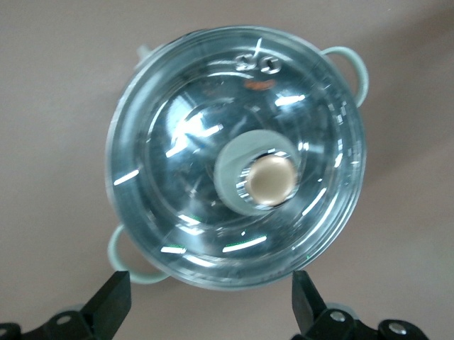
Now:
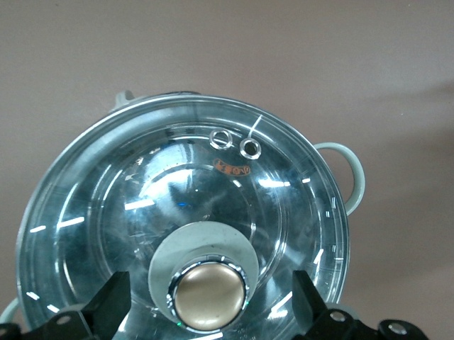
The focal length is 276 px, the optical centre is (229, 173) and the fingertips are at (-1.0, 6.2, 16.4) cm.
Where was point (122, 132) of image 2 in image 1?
[158, 79]
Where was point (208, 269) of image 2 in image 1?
[264, 161]
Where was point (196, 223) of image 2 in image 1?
[243, 134]
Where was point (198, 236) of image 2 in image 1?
[248, 143]
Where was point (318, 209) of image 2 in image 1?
[333, 106]
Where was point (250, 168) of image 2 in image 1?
[274, 81]
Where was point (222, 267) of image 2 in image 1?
[274, 157]
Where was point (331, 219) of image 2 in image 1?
[344, 114]
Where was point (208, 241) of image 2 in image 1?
[257, 144]
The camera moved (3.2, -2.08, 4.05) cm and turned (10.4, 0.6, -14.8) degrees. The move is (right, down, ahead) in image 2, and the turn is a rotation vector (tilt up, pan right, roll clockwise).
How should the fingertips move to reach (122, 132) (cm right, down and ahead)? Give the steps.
Same point in image 1: (158, 79)
Lens distortion: small
Without the rotation = (158, 79) rotated by (-10.4, -0.6, 14.8) degrees = (177, 117)
Parallax in x = 177 - 122 = 55 px
Pixels from centre = 177 - 229 = -52 px
Depth = (focal length * move right - pixels from centre * move ahead) / parallax = (276 * 3.2 - (-52) * 4.05) / 55 = (883.2 - (-210.6)) / 55 = 1093.8 / 55 = 19.9 cm
Right of the camera = (x - centre x) * depth / focal length = (122 - 229) * 19.9 / 276 = -7.7 cm
Down from the camera = (y - centre y) * depth / focal length = (132 - 173) * 19.9 / 276 = -3.0 cm
Offset = (right, down, depth) - fingertips = (-7.7, -3.0, 19.9) - (-1.0, 6.2, 16.4) = (-6.7, -9.2, 3.5) cm
Between the fingers? no
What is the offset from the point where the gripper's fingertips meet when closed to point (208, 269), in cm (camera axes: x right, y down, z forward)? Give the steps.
Same point in image 1: (264, 161)
Lens distortion: small
Without the rotation = (264, 161) rotated by (-10.4, -0.6, 14.8) degrees = (257, 220)
Parallax in x = 257 - 208 = 49 px
Pixels from centre = 257 - 229 = 28 px
Depth = (focal length * move right - pixels from centre * move ahead) / parallax = (276 * 3.2 - 28 * 4.05) / 49 = (883.2 - 113.4) / 49 = 769.8 / 49 = 15.7 cm
Right of the camera = (x - centre x) * depth / focal length = (208 - 229) * 15.7 / 276 = -1.2 cm
Down from the camera = (y - centre y) * depth / focal length = (269 - 173) * 15.7 / 276 = 5.5 cm
Offset = (right, down, depth) - fingertips = (-1.2, 5.5, 15.7) - (-1.0, 6.2, 16.4) = (-0.2, -0.7, -0.7) cm
Between the fingers? yes
